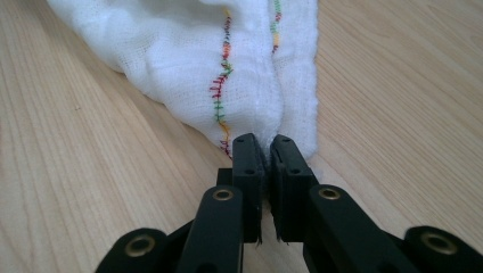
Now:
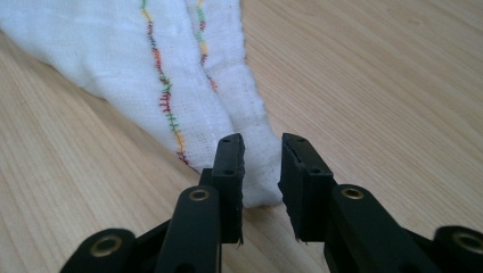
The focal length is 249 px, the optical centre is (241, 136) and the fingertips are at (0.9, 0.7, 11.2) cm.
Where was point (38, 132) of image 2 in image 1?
[90, 143]
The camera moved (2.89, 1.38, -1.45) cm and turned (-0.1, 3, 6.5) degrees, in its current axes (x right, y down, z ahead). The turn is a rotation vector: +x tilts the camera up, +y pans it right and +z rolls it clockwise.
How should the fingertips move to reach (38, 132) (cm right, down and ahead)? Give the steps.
In image 1: (90, 143)
Lens distortion: small
Without the rotation = (90, 143) rotated by (0.1, -3, -6.5) degrees = (73, 161)
Parallax in x = 73 - 38 = 35 px
Pixels from centre = 73 - 241 = -168 px
Depth = (focal length * move right - pixels from centre * move ahead) / parallax = (249 * 2.89 - (-168) * (-1.45)) / 35 = (719.61 - 243.6) / 35 = 476.01 / 35 = 13.6 cm
Right of the camera = (x - centre x) * depth / focal length = (38 - 241) * 13.6 / 249 = -11.1 cm
Down from the camera = (y - centre y) * depth / focal length = (132 - 136) * 13.6 / 249 = -0.2 cm
From the fingertips = (right, down, depth) - fingertips = (-11.1, -0.2, 13.6) - (0.9, 0.7, 11.2) = (-12.0, -0.9, 2.4) cm
Between the fingers? no
